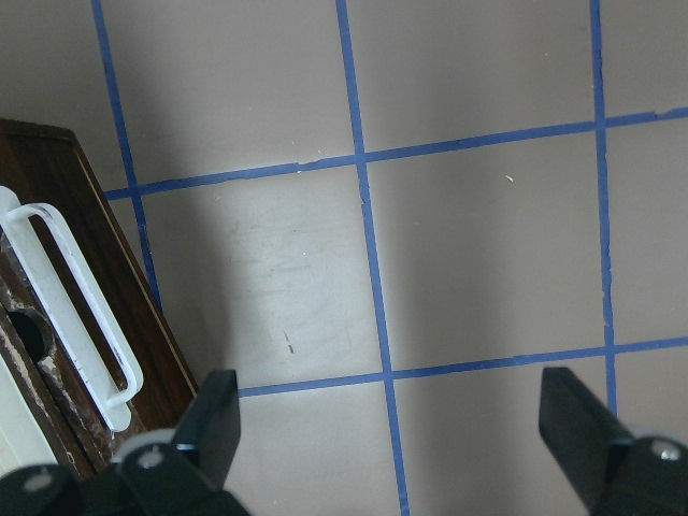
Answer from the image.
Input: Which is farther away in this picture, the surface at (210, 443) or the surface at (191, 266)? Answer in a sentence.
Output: Between the surface at (210, 443) and the surface at (191, 266), the more distant from the lens is the surface at (191, 266).
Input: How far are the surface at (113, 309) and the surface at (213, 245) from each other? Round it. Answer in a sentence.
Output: The actual distance between the surface at (113, 309) and the surface at (213, 245) is close to 12 cm.
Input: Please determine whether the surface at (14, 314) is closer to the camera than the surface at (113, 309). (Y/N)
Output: Y
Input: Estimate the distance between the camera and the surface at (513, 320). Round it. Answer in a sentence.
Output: The surface at (513, 320) appears at a camera distance of 54 cm.
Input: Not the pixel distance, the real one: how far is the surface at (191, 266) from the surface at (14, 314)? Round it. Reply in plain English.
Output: Straight-line distance, the surface at (191, 266) to the surface at (14, 314): 20 cm.
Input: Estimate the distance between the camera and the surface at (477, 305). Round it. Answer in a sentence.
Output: Seen from the camera, the surface at (477, 305) lies at a depth of 53 cm.
